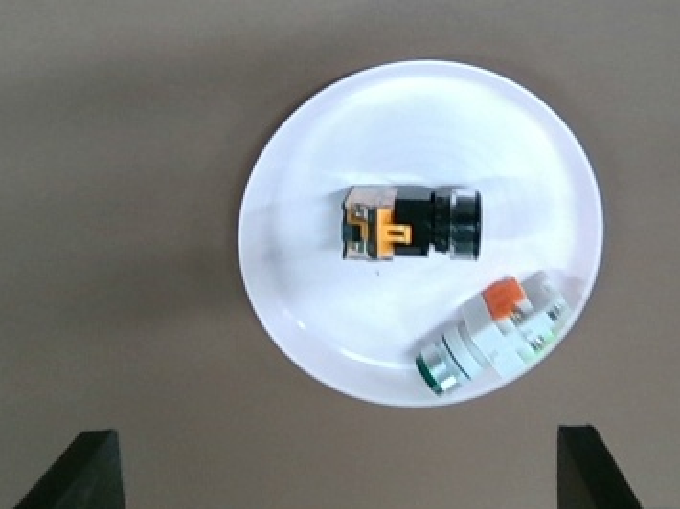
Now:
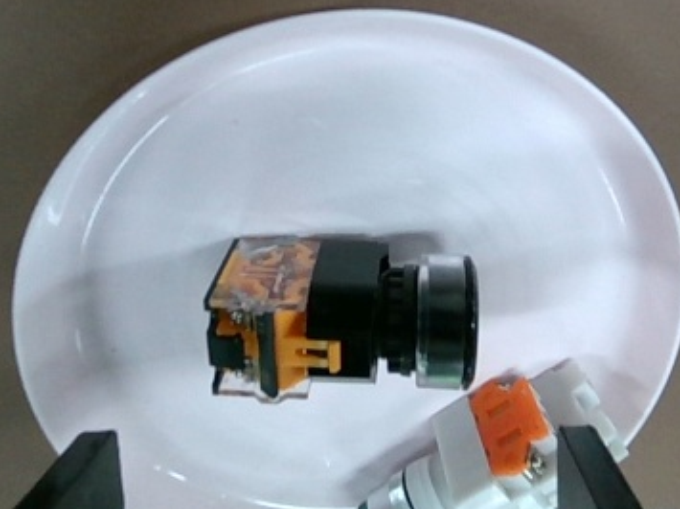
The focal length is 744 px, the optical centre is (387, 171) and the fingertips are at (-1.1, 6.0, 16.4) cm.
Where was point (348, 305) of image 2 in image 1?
[415, 207]
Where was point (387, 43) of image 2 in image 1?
[435, 80]
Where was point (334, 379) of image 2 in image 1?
[406, 251]
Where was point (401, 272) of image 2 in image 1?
[442, 198]
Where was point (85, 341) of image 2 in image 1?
[268, 244]
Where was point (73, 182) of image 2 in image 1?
[272, 150]
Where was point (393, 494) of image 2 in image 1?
[438, 347]
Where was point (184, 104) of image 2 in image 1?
[328, 111]
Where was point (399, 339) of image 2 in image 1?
[441, 227]
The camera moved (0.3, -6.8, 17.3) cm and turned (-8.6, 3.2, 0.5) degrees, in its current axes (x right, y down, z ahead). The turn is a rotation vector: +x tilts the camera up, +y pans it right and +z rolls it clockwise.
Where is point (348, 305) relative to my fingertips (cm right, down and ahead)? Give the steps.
Match in image 1: (415, 207)
Lens distortion: small
With the camera's turn undone = (415, 207) rotated by (8.6, -3.2, -0.5) degrees = (373, 95)
Shift in y = 95 - 305 = -210 px
Pixels from centre = 95 - 171 = -76 px
Depth = (focal length * move down - pixels from centre * move ahead) / shift = (744 * (-6.8) - (-76) * 17.3) / (-210) = (-5059.2 - (-1314.8)) / (-210) = -3744.4 / (-210) = 17.8 cm
Right of the camera = (x - centre x) * depth / focal length = (348 - 387) * 17.8 / 744 = -0.9 cm
Down from the camera = (y - centre y) * depth / focal length = (305 - 171) * 17.8 / 744 = 3.2 cm
Offset = (right, down, depth) - fingertips = (-0.9, 3.2, 17.8) - (-1.1, 6.0, 16.4) = (0.2, -2.8, 1.4) cm
Between the fingers? no
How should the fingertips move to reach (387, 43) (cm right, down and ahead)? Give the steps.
Match in image 1: (435, 80)
Lens distortion: small
With the camera's turn undone = (435, 80) rotated by (8.6, -3.2, -0.5) degrees = (393, -36)
Shift in y = -36 - 43 = -79 px
Pixels from centre = -36 - 171 = -207 px
Depth = (focal length * move down - pixels from centre * move ahead) / shift = (744 * (-6.8) - (-207) * 17.3) / (-79) = (-5059.2 - (-3581.1)) / (-79) = -1478.1 / (-79) = 18.7 cm
Right of the camera = (x - centre x) * depth / focal length = (387 - 387) * 18.7 / 744 = 0.0 cm
Down from the camera = (y - centre y) * depth / focal length = (43 - 171) * 18.7 / 744 = -3.2 cm
Offset = (right, down, depth) - fingertips = (0.0, -3.2, 18.7) - (-1.1, 6.0, 16.4) = (1.1, -9.2, 2.3) cm
Between the fingers? no
